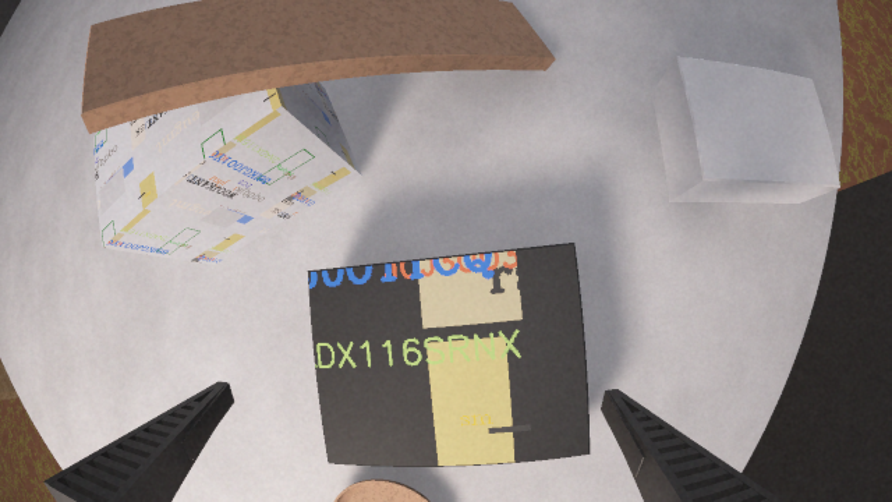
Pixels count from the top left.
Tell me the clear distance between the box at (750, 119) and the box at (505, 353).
5.6 cm.
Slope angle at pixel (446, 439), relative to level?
0 degrees.
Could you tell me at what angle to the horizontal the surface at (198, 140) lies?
0 degrees.
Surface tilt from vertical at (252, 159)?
0 degrees.
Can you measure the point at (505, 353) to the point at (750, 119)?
13.7 cm.
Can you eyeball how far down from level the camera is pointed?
79 degrees.
